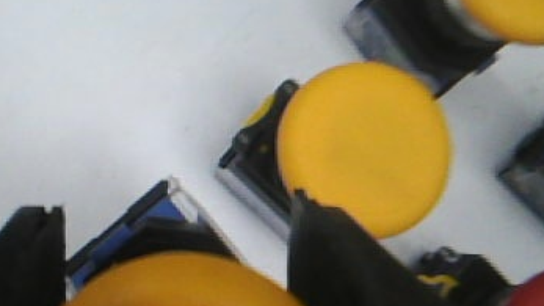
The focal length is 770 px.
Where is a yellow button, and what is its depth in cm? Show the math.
Location: (362, 132)
Edge pixels: (289, 102), (445, 183)
Size in pixels = √((445 - 289)² + (183 - 102)²) = 176 px
True size ≈ 3.7 cm
Depth = focal length · true size / size in pixels = 770 · 3.7 / 176 = 16.2 cm
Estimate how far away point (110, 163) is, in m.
0.23
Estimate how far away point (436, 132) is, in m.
0.17
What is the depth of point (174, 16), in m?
0.24
